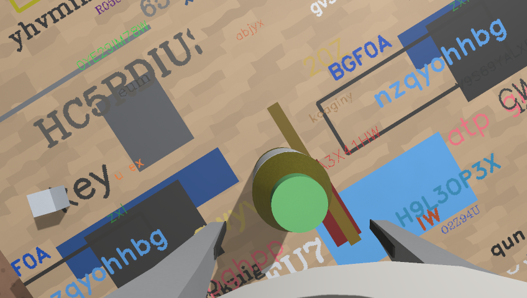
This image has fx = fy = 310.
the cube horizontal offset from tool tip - Left by 18.8 cm
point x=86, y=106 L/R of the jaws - Left
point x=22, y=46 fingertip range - 27.4 cm
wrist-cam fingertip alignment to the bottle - Left by 0.1 cm, then up by 0.6 cm
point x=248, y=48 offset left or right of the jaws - Left by 3.1 cm
